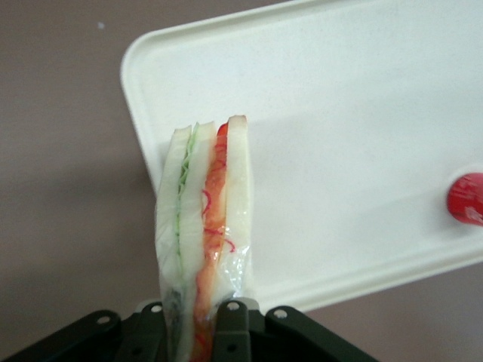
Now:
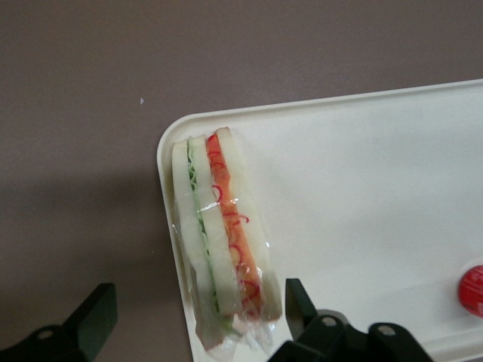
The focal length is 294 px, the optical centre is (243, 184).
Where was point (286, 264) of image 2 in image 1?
[266, 184]
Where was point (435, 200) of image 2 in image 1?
[417, 107]
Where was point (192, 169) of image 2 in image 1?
moved
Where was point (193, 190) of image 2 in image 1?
moved
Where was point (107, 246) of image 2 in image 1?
[86, 177]
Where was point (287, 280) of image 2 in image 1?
on the gripper
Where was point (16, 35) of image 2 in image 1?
out of view
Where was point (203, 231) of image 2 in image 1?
moved
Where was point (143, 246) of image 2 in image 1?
[121, 176]
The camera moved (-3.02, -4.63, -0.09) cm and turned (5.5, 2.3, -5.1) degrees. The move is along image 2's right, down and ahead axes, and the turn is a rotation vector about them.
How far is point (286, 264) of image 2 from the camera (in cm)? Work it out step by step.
Same point in image 1: (266, 184)
Lens distortion: small
Without the rotation = (266, 184) rotated by (-5.5, -2.3, 5.1) degrees = (253, 214)
Shift in y = 214 - 264 = -50 px
Pixels from centre = 214 - 184 = 30 px
Depth = (focal length × move down - pixels from centre × move ahead) / shift = (294 × (-4.63) - 30 × (-0.09)) / (-50) = (-1361.22 - (-2.7)) / (-50) = -1358.52 / (-50) = 27.2 cm
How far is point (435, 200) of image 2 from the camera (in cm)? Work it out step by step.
Same point in image 1: (417, 107)
Lens distortion: small
Without the rotation = (417, 107) rotated by (-5.5, -2.3, 5.1) degrees = (403, 152)
Shift in y = 152 - 200 = -48 px
Pixels from centre = 152 - 184 = -32 px
Depth = (focal length × move down - pixels from centre × move ahead) / shift = (294 × (-4.63) - (-32) × (-0.09)) / (-48) = (-1361.22 - 2.88) / (-48) = -1364.1 / (-48) = 28.4 cm
